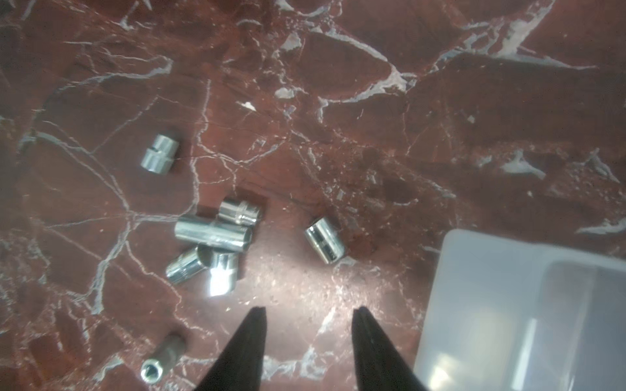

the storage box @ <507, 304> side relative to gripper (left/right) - right
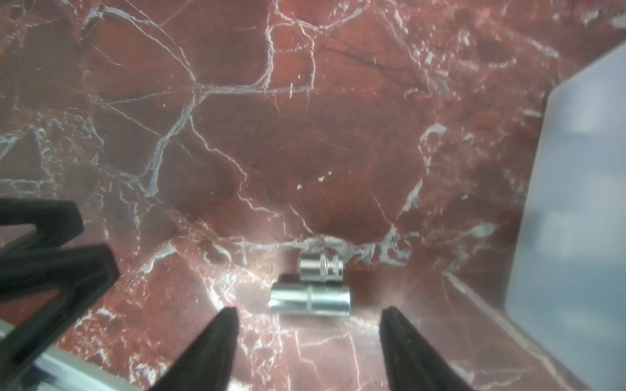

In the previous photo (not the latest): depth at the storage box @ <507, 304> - 6 in
